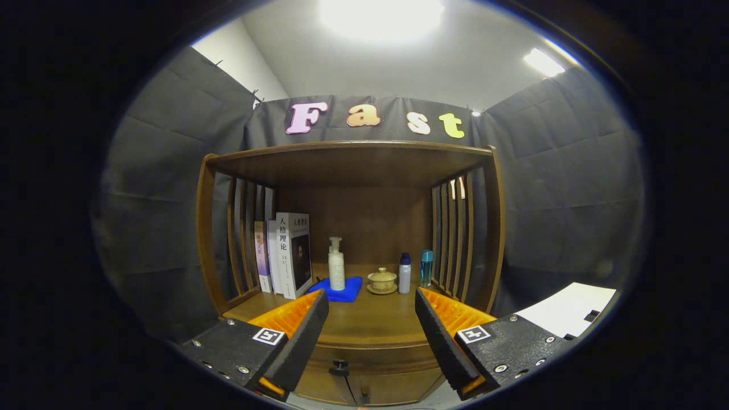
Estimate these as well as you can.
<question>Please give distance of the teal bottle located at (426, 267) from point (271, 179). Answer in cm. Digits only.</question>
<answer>52.7</answer>
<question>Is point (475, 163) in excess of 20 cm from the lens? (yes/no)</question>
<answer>Yes</answer>
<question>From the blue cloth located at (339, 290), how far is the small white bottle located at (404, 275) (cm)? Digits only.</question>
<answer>19.2</answer>
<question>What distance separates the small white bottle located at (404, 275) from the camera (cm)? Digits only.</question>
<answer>48.7</answer>
